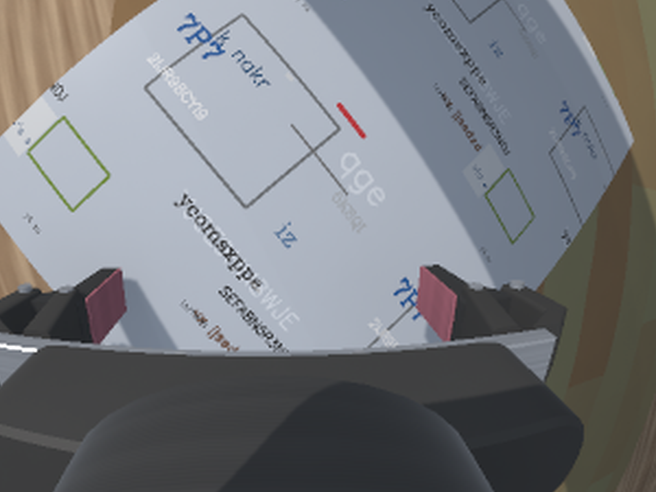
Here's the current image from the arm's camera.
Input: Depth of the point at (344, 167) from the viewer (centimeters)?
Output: Somewhere near 15.0 centimeters.
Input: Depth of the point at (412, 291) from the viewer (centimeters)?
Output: Somewhere near 16.6 centimeters.
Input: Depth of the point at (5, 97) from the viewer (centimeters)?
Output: Somewhere near 10.8 centimeters.
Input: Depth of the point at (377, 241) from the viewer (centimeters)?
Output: Somewhere near 15.8 centimeters.
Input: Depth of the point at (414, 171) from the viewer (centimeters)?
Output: Somewhere near 15.9 centimeters.
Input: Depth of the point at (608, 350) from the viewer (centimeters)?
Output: Somewhere near 22.4 centimeters.
